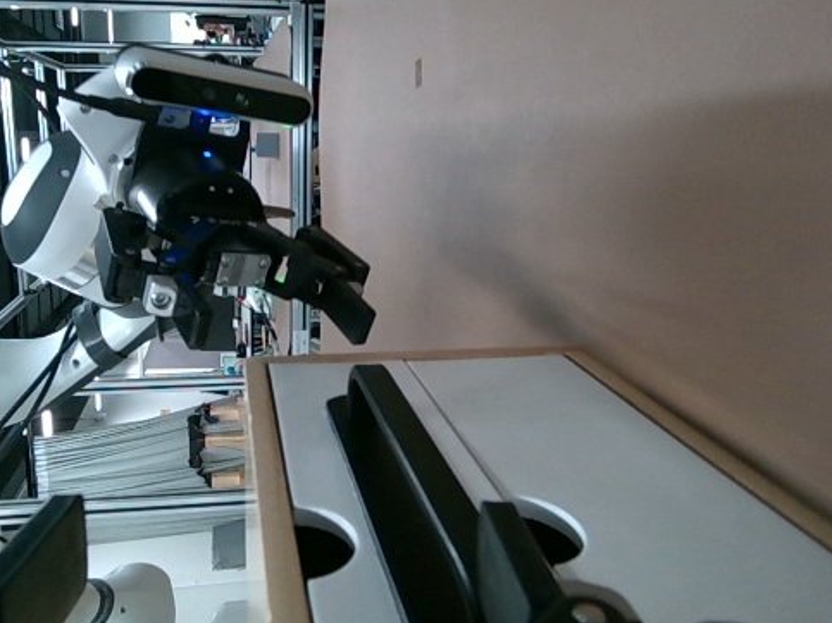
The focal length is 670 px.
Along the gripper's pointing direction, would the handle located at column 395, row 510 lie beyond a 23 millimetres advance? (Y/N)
Y.

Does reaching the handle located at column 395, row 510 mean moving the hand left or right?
Right.

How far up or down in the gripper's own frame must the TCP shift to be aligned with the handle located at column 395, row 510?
Down by 26 millimetres.

